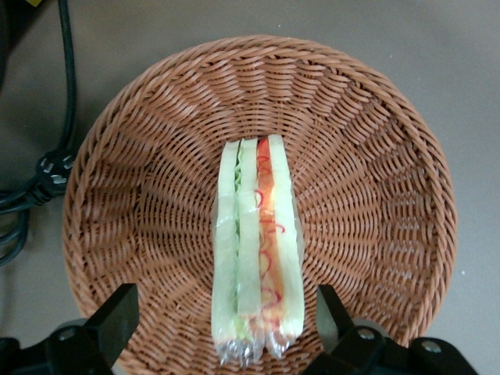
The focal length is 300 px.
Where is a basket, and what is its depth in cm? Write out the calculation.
Location: (375, 140)
Edge pixels: (64, 205), (454, 205)
Span in pixels = 454 - 64 = 390 px
Actual span ~ 28.7 cm
Depth = focal length * actual span / span in pixels = 300 * 28.7 / 390 = 22.1 cm
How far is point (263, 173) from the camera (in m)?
0.215
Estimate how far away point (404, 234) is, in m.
0.250
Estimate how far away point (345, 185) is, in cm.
26.1
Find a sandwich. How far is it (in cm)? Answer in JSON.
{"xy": [256, 250], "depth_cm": 17.8}
